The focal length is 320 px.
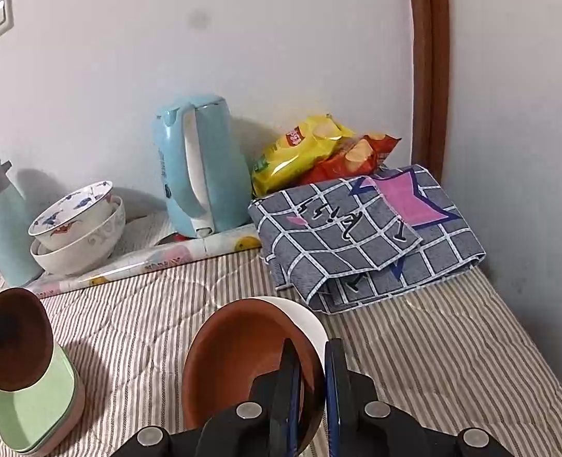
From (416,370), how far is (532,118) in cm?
37.4

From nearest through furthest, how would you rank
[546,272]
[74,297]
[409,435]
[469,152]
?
[409,435] → [546,272] → [74,297] → [469,152]

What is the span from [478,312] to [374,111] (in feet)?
1.409

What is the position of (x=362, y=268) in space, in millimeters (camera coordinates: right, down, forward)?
(89, 44, 340)

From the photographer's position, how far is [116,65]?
0.460 meters

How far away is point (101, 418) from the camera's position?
26.1 centimetres

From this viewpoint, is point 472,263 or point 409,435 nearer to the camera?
point 409,435

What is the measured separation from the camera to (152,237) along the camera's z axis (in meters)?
0.528

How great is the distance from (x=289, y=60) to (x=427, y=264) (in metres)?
0.411

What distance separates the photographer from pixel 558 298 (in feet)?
1.047

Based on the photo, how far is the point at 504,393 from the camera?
0.222m

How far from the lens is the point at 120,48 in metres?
0.447

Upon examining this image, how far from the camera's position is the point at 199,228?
0.463 m

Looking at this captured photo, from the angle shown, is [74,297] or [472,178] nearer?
[74,297]

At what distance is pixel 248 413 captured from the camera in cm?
7.3

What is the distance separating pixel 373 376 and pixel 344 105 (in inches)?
19.04

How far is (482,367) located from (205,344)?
0.279m

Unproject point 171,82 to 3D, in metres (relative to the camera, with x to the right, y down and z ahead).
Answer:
(-0.195, -0.260, 0.500)

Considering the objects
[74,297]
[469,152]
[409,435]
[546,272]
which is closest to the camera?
[409,435]

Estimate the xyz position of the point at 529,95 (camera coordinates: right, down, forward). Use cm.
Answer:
(33.3, -20.0, 31.7)

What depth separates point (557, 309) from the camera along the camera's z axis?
1.055 ft

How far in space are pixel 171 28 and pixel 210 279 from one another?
42.6 cm
